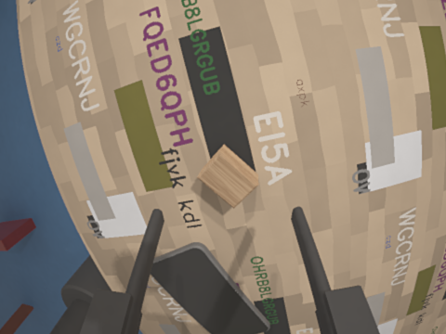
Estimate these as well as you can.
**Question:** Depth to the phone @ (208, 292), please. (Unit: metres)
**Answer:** 0.229 m.

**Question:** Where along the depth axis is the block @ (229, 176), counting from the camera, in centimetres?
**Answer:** 17.0 cm.

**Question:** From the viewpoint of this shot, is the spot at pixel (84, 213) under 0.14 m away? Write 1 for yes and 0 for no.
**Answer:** 0

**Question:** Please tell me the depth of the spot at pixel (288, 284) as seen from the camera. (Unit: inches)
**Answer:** 8.9 in.

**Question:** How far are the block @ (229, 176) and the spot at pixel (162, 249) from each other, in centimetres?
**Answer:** 11.1 cm.

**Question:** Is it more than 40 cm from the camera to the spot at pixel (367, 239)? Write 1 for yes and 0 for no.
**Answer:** 0

